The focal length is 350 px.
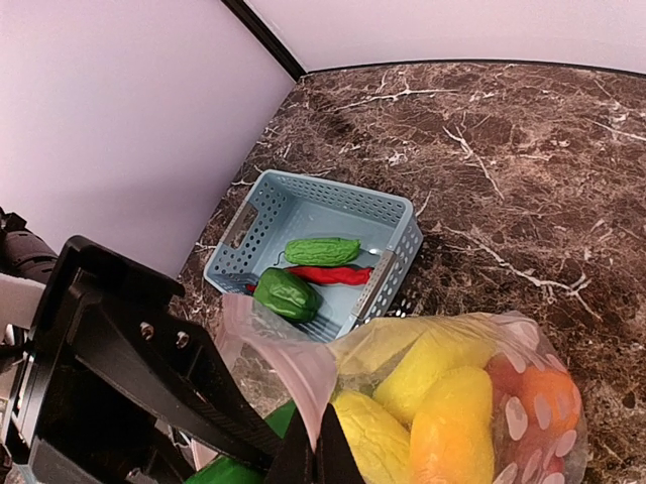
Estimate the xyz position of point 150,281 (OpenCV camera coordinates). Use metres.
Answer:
(-0.070, 0.017, 0.137)

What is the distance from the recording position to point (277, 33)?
2.522ft

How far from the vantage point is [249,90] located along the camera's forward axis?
2.656 ft

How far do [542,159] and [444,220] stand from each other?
16.4 cm

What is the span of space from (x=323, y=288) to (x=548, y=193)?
1.102ft

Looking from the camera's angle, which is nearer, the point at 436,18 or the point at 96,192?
the point at 436,18

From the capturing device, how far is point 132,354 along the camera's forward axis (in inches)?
3.45

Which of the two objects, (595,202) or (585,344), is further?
(595,202)

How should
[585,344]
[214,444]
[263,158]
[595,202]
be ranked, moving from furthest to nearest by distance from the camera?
1. [263,158]
2. [595,202]
3. [585,344]
4. [214,444]

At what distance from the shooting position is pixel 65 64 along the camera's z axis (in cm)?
49.1

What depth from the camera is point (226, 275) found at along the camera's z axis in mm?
560

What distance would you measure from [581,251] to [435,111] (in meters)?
0.33

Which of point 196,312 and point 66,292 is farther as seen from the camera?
point 196,312

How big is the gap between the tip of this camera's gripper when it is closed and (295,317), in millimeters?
361

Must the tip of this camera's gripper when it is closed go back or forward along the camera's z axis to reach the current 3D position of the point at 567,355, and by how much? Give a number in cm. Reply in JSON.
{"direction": "forward", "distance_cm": 18.6}

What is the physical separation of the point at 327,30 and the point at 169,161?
46.3 cm

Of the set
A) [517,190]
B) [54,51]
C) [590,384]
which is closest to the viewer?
[590,384]

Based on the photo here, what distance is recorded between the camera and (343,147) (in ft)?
2.02

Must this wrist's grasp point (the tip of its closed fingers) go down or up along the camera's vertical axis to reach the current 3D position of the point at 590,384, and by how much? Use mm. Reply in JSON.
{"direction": "down", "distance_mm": 92}

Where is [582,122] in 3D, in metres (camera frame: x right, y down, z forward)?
(0.377, -0.168, 0.363)

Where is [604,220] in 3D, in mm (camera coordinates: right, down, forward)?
(340, -26, 306)

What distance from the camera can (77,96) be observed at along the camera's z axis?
20.86 inches

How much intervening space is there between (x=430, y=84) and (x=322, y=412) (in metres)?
0.62

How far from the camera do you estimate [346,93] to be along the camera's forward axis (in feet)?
2.27

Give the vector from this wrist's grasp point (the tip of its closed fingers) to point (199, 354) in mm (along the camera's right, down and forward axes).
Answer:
(-47, -6, 38)

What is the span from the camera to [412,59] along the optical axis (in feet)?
2.05

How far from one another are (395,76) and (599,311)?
0.56 metres
